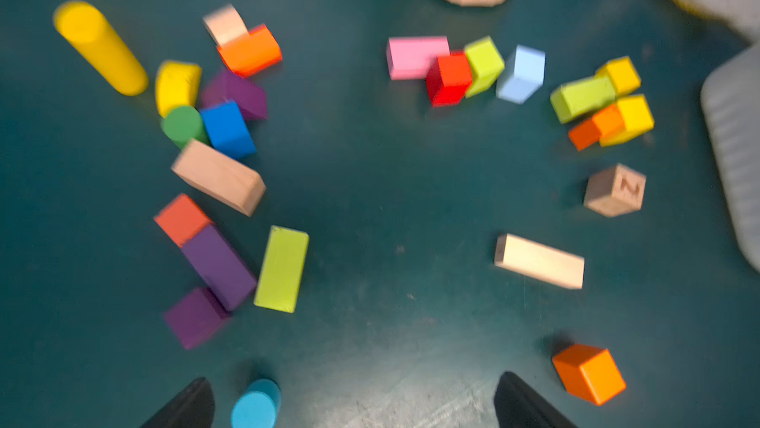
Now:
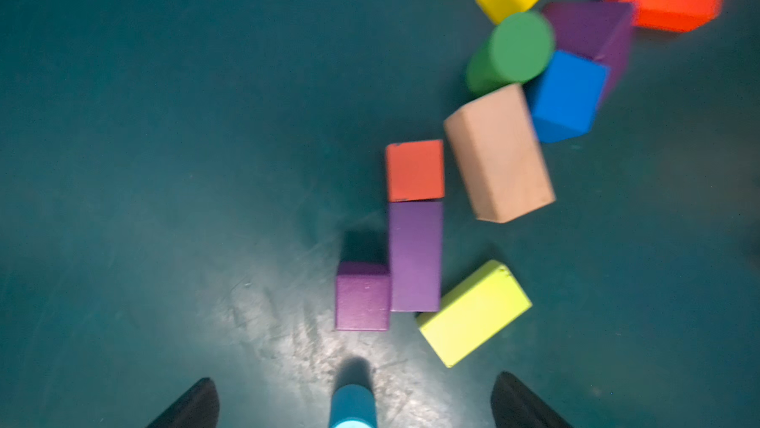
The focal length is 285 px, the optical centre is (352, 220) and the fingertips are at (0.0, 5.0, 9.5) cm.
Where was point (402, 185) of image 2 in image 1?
[178, 233]
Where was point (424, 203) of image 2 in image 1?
[201, 233]
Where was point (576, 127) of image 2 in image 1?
[242, 136]
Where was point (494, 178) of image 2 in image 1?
[218, 188]
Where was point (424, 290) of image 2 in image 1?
[240, 280]
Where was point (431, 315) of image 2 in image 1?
[256, 290]
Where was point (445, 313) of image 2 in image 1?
[262, 281]
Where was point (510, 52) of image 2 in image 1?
[176, 127]
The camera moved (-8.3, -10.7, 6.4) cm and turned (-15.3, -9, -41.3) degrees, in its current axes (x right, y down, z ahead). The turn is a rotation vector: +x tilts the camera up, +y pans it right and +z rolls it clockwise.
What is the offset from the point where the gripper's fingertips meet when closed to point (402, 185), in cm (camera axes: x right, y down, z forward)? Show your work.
In image 1: (178, 233)
Lens distortion: small
Without the rotation = (178, 233) rotated by (15.3, 9, 41.3) degrees = (281, 59)
Shift in y = 59 − 185 = -126 px
Pixels from centre = 59 − 220 = -161 px
Depth = (focal length × move down − pixels from centre × move ahead) / shift = (285 × (-10.7) − (-161) × 6.4) / (-126) = (-3049.5 − (-1030.4)) / (-126) = -2019.1 / (-126) = 16.0 cm
Right of the camera ≈ 2.8 cm
Down from the camera ≈ -1.8 cm
Offset = (right, down, depth) − fingertips = (2.8, -1.8, 16.0) − (0.0, 5.0, 9.5) = (2.8, -6.8, 6.5) cm
Would the fingertips close on that exact spot? no
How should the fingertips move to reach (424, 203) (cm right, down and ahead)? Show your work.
In image 1: (201, 233)
Lens distortion: small
Without the rotation = (201, 233) rotated by (15.3, 9, 41.3) degrees = (298, 74)
Shift in y = 74 − 203 = -129 px
Pixels from centre = 74 − 220 = -146 px
Depth = (focal length × move down − pixels from centre × move ahead) / shift = (285 × (-10.7) − (-146) × 6.4) / (-129) = (-3049.5 − (-934.4)) / (-129) = -2115.1 / (-129) = 16.4 cm
Right of the camera = (x − centre x) × depth / focal length = (424 − 352) × 16.4 / 285 = 4.1 cm
Down from the camera = (y − centre y) × depth / focal length = (203 − 220) × 16.4 / 285 = -1.0 cm
Offset = (right, down, depth) − fingertips = (4.1, -1.0, 16.4) − (0.0, 5.0, 9.5) = (4.1, -6.0, 6.9) cm
Would the fingertips close on that exact spot? no
